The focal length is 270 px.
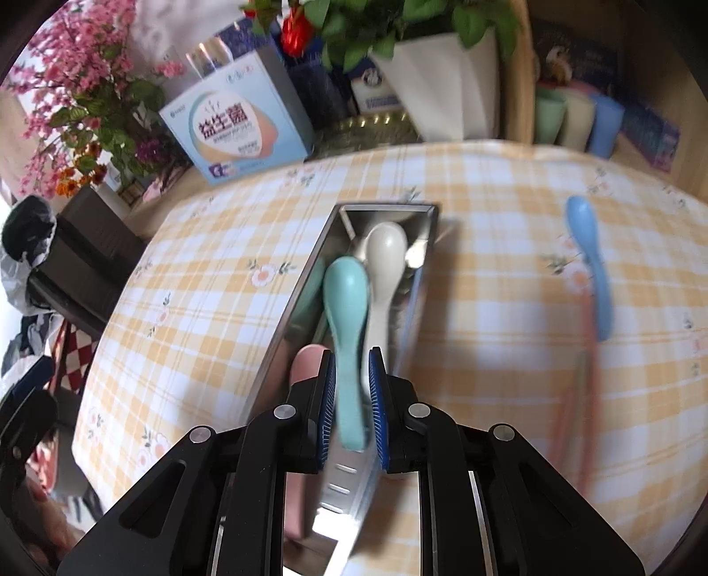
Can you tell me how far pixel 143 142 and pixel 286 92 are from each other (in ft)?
2.088

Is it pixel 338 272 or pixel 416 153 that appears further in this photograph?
pixel 416 153

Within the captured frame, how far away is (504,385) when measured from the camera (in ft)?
0.516

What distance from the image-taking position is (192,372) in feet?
0.789

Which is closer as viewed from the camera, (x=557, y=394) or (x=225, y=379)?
(x=557, y=394)

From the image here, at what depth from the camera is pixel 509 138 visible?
10.98 inches

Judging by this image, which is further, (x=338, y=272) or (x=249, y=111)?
(x=249, y=111)

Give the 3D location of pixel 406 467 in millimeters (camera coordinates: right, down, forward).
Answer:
(16, 48, 64)

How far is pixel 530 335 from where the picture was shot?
16.8 cm

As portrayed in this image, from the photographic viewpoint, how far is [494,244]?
0.716 ft

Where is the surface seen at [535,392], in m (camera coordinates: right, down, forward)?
(0.127, 0.066, 0.146)

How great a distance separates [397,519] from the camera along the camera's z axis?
13.0cm

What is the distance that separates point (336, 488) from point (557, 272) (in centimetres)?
24.2

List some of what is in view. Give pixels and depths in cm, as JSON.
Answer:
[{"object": "steel tray", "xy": [292, 310], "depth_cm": 19.3}]

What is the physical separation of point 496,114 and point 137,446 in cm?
61.1

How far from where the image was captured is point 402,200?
0.282 meters

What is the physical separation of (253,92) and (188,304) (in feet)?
1.171

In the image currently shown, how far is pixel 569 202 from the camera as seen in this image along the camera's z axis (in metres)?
0.193
